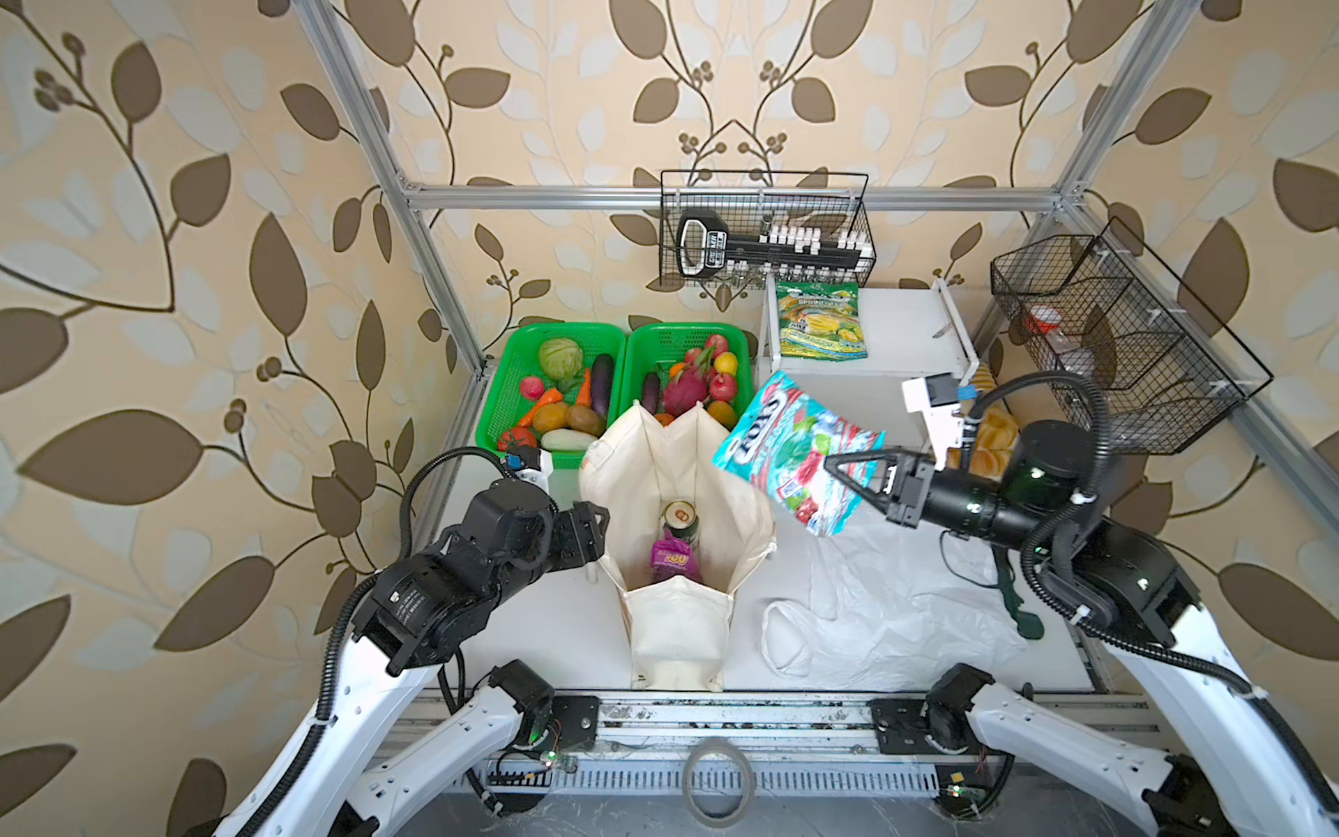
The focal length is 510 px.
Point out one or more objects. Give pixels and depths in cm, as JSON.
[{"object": "purple snack bag", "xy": [669, 556], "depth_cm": 78.3}, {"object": "small purple eggplant", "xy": [651, 387], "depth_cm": 113.4}, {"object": "yellow green snack bag", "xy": [823, 321], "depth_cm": 77.9}, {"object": "pink dragon fruit", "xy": [686, 389], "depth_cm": 106.4}, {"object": "brown potato", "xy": [582, 419], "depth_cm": 103.5}, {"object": "green cabbage", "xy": [561, 358], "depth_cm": 113.0}]
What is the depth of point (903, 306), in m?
0.823
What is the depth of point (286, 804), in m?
0.377
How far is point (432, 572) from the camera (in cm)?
43.2
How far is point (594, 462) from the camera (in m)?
0.745
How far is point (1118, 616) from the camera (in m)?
0.384
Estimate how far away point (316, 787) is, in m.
0.380
